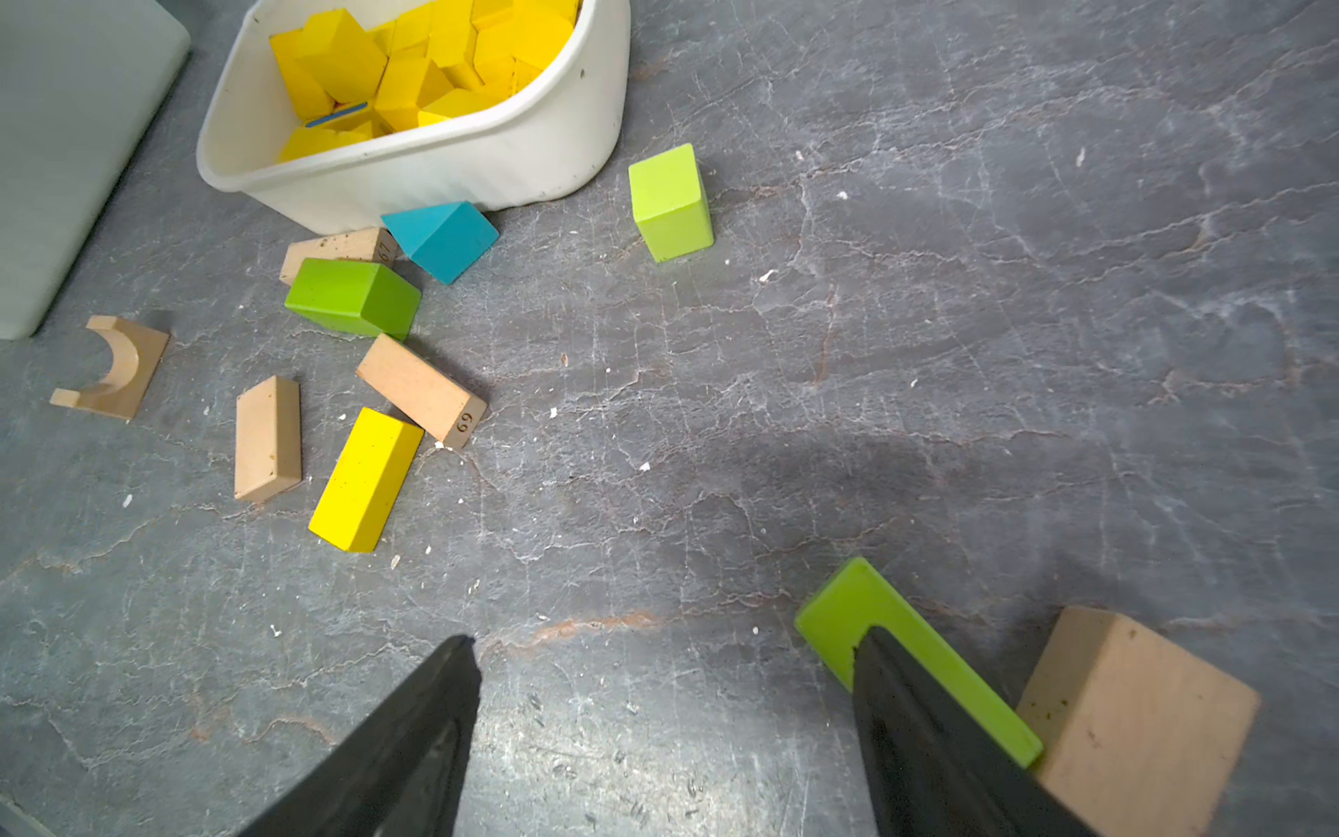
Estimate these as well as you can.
Depth of the tan cube @ (1138, 709) from the viewer? Use centimeters. about 11.4 cm
To grasp the green cube @ (671, 204), what opening width is needed? Use centimeters. about 3.1 cm
I'd like to know the width of the tan brick @ (423, 392). Use centimeters. about 2.5 cm
Between the green cube @ (671, 204) and the teal wedge @ (441, 235), which is nearer the lens? the green cube
